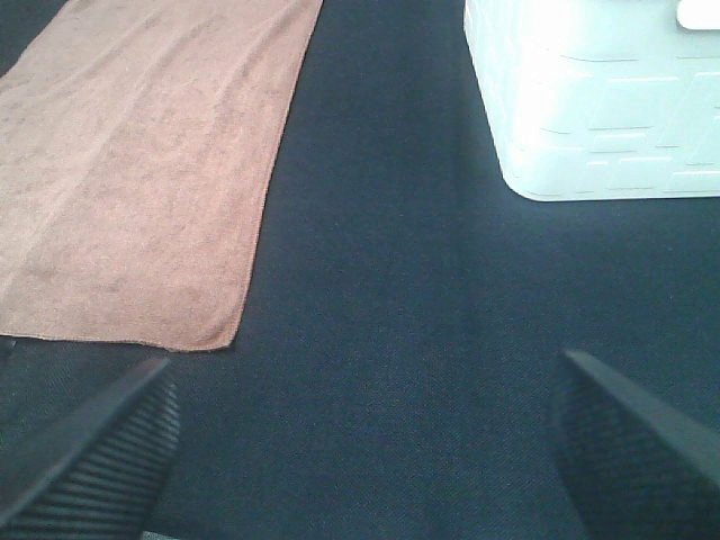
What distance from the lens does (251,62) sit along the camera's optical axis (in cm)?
57.7

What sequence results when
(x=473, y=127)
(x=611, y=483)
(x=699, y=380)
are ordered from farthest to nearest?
(x=473, y=127)
(x=699, y=380)
(x=611, y=483)

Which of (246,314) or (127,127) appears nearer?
(246,314)

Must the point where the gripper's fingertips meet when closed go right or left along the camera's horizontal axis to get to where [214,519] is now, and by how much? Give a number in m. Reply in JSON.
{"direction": "left", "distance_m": 0.081}

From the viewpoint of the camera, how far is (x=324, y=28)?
2.017 feet

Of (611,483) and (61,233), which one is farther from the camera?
(61,233)

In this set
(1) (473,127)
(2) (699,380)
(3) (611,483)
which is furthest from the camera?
(1) (473,127)

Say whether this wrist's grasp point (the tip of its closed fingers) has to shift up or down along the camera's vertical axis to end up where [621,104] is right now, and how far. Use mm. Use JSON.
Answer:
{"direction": "up", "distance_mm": 128}

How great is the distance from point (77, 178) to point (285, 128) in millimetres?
181

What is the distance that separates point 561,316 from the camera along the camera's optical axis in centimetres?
39.0

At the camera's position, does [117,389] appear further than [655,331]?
No

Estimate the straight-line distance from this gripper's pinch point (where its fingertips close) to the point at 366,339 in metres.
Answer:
0.264

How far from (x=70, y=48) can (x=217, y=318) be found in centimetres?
38.2

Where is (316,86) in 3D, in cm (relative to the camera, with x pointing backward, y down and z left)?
(-55.4, -16.2, 4.3)

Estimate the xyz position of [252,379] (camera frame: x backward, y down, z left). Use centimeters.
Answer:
(-36.6, 8.4, 7.0)

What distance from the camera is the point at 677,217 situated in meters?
0.441

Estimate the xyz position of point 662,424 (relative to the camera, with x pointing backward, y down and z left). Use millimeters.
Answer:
(-87, 27, -46)

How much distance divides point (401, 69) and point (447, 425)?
0.368 metres

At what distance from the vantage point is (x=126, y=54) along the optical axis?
585 millimetres

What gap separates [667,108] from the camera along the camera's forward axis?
378mm

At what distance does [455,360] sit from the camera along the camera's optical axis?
37.1 centimetres

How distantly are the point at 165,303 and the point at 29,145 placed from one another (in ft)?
0.733

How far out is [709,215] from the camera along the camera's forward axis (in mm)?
443

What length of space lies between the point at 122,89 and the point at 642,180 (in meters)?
0.472

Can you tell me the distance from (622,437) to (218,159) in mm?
446

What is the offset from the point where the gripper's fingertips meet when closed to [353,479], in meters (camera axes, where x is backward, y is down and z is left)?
(-0.206, 0.101, 0.004)

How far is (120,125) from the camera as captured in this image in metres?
0.517
